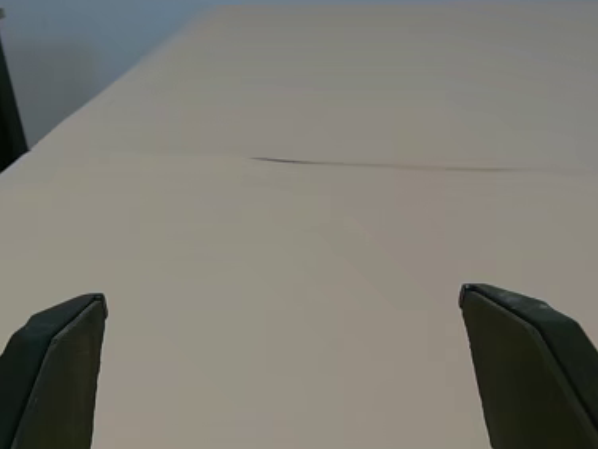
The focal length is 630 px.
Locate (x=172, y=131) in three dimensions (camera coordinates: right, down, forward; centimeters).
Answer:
(-10.9, -8.0, 54.4)

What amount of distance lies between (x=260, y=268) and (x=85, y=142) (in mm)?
254

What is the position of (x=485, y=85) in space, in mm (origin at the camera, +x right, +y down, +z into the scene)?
(181, -134, 644)

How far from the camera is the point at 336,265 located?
349 mm

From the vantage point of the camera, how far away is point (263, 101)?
61.7 centimetres

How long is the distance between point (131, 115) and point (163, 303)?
318 mm

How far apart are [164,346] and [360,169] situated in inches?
9.20

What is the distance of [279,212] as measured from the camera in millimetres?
405

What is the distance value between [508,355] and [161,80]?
2.095ft

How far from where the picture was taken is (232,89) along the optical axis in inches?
25.69

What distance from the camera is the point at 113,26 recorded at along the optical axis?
144.8 cm

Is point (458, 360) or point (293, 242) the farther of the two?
point (293, 242)

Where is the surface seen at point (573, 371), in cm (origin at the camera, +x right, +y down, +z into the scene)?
(3.8, 2.1, 8.9)

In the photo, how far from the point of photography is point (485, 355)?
0.113 meters

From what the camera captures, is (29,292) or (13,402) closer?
(13,402)

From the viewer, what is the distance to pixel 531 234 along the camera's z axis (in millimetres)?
378

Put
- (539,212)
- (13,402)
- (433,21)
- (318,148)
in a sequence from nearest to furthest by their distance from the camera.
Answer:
(13,402) < (539,212) < (318,148) < (433,21)

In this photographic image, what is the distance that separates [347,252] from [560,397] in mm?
274

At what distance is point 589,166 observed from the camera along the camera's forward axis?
467 millimetres

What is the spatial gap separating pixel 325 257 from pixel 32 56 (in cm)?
145.1

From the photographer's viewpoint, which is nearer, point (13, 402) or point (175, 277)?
point (13, 402)

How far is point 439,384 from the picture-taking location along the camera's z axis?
262mm

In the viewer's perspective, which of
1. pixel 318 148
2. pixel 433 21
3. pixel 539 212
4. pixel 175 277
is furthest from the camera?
pixel 433 21
